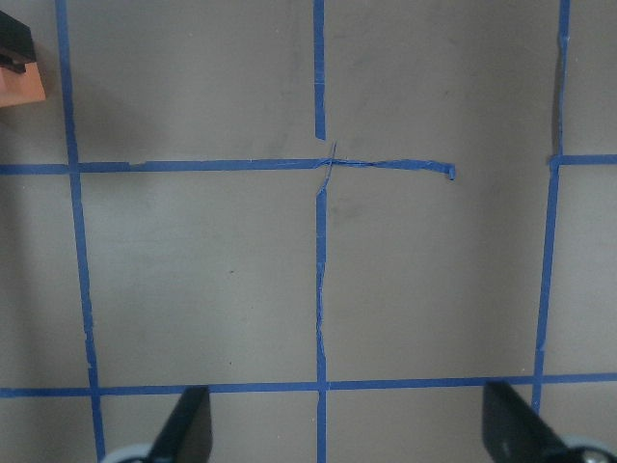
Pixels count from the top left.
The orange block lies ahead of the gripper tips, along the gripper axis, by 10.1 inches.
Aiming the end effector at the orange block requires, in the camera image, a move up.
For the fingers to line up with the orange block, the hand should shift 10.9 inches to the left.
